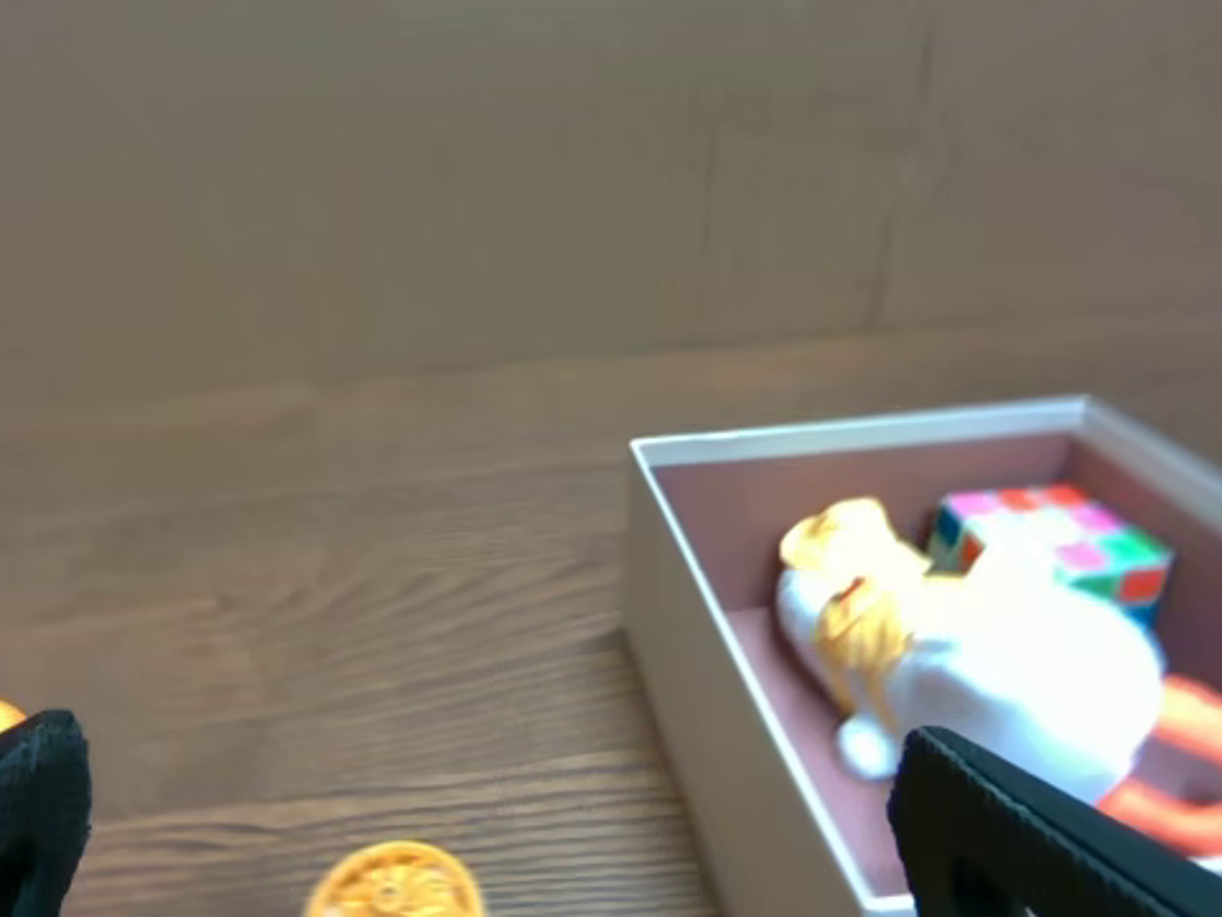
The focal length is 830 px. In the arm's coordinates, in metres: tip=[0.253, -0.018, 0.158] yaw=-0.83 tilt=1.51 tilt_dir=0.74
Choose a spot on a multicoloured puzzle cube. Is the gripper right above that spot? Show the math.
Multicoloured puzzle cube: pixel (1113, 561)
Spot straight below the gripper: below the image
Gap right in the image ≈ 0.219 m
Gap up in the image ≈ 0.171 m
Image right, in the arm's axes = (cos(yaw), sin(yaw)) = (cos(-0.83), sin(-0.83)) = (0.675, -0.738)
Image up, in the arm's axes = (-sin(yaw), cos(yaw)) = (0.738, 0.675)
Move = gap right × image right + gap up × image up = 0.219 × (0.675, -0.738) + 0.171 × (0.738, 0.675) = (0.274, -0.046) m
Goal = tip + move = (0.253, -0.018) + (0.274, -0.046) = (0.527, -0.064) m
Distance to move = √(0.274² + (-0.046)²) = 0.278 m
Lined up (within 0.02 m)? 0.278 ≥ 0.02, so no
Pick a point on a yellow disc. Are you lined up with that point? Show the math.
Yellow disc: pixel (400, 880)
Spot straight below the gripper: below the image
Gap right in the image ≈ -0.031 m
Gap up in the image ≈ 0.082 m
Image right, in the arm's axes = (cos(yaw), sin(yaw)) = (cos(-0.83), sin(-0.83)) = (0.675, -0.738)
Image up, in the arm's axes = (-sin(yaw), cos(yaw)) = (0.738, 0.675)
Move = gap right × image right + gap up × image up = -0.031 × (0.675, -0.738) + 0.082 × (0.738, 0.675) = (0.040, 0.078) m
Goal = tip + move = (0.253, -0.018) + (0.040, 0.078) = (0.293, 0.060) m
Distance to move = √(0.040² + 0.078²) = 0.088 m
Lined up (within 0.02 m)? 0.088 ≥ 0.02, so no
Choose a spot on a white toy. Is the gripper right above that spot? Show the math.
White toy: pixel (989, 653)
Spot straight below the gripper: below the image
Gap right in the image ≈ 0.145 m
Gap up in the image ≈ 0.119 m
Image right, in the arm's axes = (cos(yaw), sin(yaw)) = (cos(-0.83), sin(-0.83)) = (0.675, -0.738)
Image up, in the arm's axes = (-sin(yaw), cos(yaw)) = (0.738, 0.675)
Move = gap right × image right + gap up × image up = 0.145 × (0.675, -0.738) + 0.119 × (0.738, 0.675) = (0.186, -0.027) m
Goal = tip + move = (0.253, -0.018) + (0.186, -0.027) = (0.439, -0.045) m
Distance to move = √(0.186² + (-0.027)²) = 0.188 m
Lined up (within 0.02 m)? 0.188 ≥ 0.02, so no
